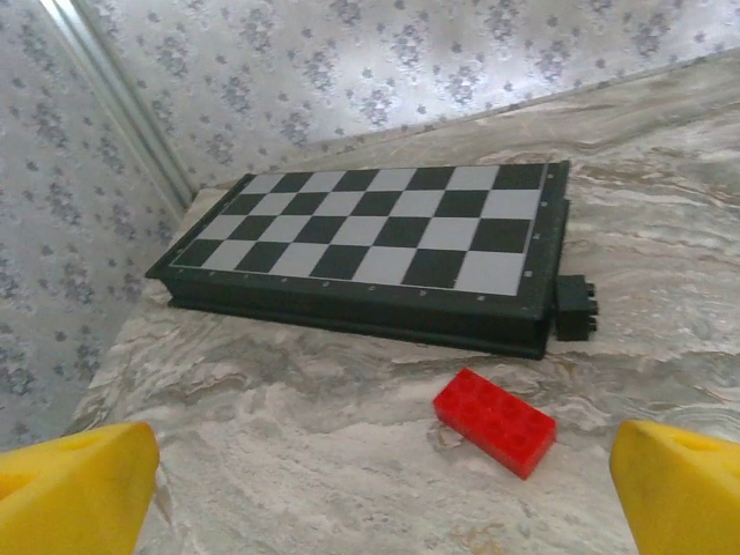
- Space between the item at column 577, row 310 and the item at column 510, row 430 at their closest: 61 millimetres
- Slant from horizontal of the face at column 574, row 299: 5°
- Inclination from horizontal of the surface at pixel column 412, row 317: 89°
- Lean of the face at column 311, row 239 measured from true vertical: 90°
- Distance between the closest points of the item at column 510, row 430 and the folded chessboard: 30 millimetres
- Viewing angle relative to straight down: 51°
